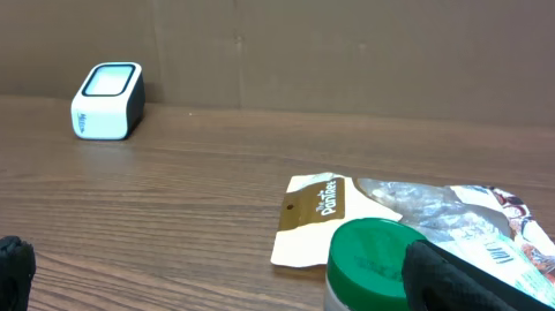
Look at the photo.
The real-world width of the white barcode scanner at (109, 99) is close to 11 cm.
The picture puts the white barcode scanner at (109, 99) at a depth of 56 cm.
